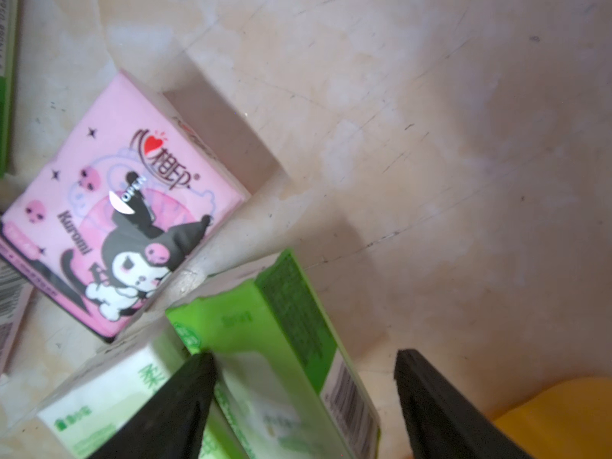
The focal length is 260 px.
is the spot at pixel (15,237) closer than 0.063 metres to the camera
No.

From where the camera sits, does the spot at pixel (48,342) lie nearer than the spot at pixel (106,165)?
No.

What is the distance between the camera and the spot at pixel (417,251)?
0.117 metres.

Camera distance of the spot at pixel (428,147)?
0.109 metres.

